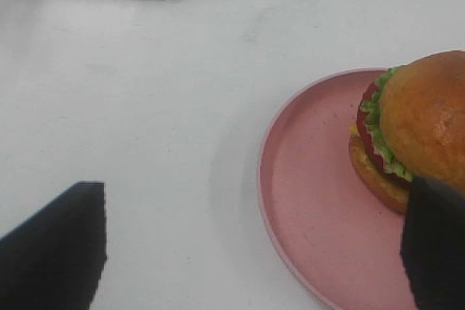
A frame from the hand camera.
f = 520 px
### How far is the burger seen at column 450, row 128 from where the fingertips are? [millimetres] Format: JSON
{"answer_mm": 213}

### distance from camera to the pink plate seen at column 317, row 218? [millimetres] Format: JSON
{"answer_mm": 378}

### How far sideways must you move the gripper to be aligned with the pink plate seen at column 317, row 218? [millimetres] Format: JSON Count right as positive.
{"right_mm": 50}

